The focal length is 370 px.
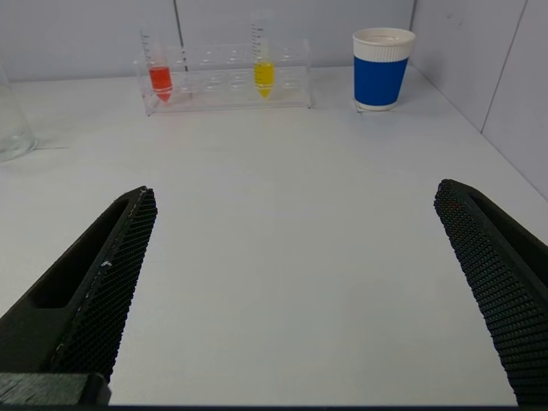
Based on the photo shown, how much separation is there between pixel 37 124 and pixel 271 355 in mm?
491

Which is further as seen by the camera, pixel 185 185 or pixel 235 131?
pixel 235 131

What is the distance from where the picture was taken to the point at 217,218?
340 mm

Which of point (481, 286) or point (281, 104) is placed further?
point (281, 104)

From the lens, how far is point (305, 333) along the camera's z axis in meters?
0.241

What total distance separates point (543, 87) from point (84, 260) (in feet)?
1.324

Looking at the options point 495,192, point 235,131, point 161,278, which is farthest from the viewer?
point 235,131

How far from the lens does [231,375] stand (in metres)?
0.220

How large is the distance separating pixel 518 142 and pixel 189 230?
1.109ft

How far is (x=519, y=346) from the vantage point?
0.082 m

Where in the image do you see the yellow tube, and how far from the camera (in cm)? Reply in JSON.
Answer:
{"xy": [262, 59], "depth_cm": 51.3}

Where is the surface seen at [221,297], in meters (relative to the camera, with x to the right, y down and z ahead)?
(-0.038, 0.066, 0.268)

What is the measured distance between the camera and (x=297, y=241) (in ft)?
1.020

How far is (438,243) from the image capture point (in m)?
0.302

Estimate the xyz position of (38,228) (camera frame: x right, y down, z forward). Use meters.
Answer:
(-0.218, 0.021, 0.337)

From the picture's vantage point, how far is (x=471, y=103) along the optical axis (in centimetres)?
46.6

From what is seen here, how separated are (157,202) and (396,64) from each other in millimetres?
331

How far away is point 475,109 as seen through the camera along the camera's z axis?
458mm
